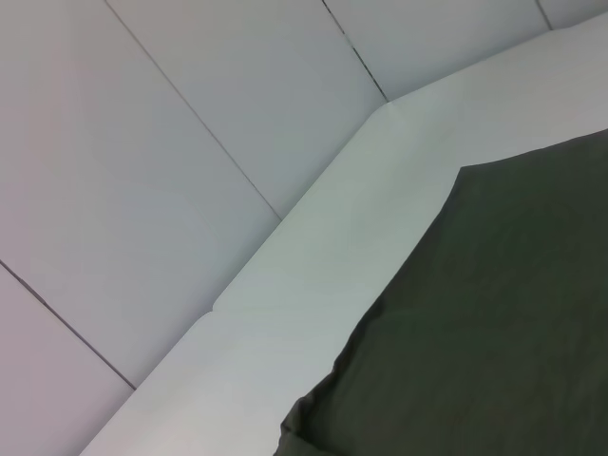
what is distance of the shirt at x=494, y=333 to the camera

About 46 cm.

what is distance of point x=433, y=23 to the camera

About 103 cm.

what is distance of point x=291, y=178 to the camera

About 109 cm.

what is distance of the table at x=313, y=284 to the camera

About 74 cm.

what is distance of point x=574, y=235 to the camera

About 49 cm.

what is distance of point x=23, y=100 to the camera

About 81 cm.

